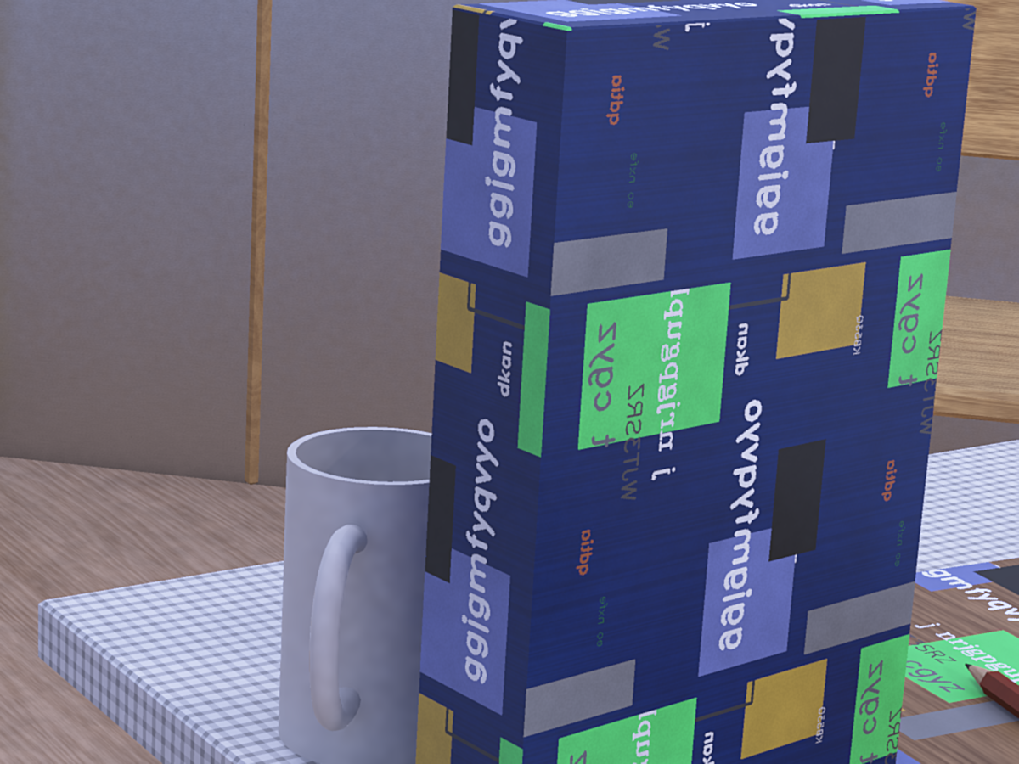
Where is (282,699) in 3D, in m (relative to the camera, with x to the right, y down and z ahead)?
(-0.083, 0.116, 0.887)

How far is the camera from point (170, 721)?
91.6 cm

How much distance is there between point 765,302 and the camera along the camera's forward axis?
2.575 feet

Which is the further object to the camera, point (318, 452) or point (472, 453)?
point (318, 452)

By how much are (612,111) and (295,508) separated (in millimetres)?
216

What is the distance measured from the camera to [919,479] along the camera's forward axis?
859 millimetres

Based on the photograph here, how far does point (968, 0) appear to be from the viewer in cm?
269.0

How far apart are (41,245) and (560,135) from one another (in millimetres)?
2789

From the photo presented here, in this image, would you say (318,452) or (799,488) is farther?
(318,452)

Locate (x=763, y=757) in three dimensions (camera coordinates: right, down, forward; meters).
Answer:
(0.088, 0.130, 0.841)

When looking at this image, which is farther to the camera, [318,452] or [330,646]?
[318,452]

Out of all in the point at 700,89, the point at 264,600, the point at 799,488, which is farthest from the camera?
the point at 264,600

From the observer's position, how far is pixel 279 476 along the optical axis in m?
3.441

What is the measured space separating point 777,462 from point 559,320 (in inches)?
4.66

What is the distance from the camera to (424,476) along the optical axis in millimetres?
905

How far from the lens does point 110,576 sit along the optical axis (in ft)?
10.050

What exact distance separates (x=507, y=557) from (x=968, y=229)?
2513 millimetres

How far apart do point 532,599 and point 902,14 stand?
0.228m

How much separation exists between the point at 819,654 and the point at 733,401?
0.372 feet

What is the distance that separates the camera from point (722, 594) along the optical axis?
0.806 metres

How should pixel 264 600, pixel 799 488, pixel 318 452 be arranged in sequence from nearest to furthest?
pixel 799 488
pixel 318 452
pixel 264 600

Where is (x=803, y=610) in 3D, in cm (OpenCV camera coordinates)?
(10.1, 7.9, 83.6)

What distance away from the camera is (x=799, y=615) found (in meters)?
0.835
